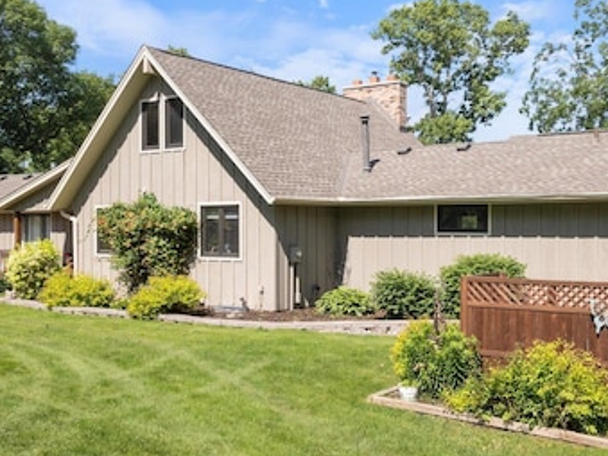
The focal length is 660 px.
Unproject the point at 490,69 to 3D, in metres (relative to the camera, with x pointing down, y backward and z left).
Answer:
(-8.34, -34.21, -9.83)

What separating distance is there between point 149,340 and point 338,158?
8.00 meters

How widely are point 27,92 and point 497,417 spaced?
128ft

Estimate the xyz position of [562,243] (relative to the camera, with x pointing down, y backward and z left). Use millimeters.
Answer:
(319, -13404, -5376)

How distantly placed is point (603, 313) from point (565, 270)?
6824mm

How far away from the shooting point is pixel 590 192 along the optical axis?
12686mm

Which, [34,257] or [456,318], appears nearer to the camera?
[456,318]

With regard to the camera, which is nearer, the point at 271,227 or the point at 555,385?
the point at 555,385

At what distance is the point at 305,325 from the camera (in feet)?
44.3

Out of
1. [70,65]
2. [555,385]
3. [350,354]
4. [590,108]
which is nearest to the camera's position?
[555,385]

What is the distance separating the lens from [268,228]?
15082 mm

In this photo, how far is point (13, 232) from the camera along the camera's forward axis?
24.7 meters

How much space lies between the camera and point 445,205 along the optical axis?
49.2 ft

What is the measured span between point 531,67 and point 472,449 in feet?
109

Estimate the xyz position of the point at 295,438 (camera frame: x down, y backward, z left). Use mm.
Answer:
(2072, -6541, 77)

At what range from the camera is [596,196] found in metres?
12.6

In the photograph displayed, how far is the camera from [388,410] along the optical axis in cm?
755

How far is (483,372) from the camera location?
24.8 feet

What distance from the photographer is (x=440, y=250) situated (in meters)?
15.0

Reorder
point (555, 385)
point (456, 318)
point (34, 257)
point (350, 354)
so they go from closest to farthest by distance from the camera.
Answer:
point (555, 385), point (350, 354), point (456, 318), point (34, 257)

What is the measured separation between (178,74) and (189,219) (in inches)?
141

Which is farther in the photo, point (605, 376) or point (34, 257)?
point (34, 257)

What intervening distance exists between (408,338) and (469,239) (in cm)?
708
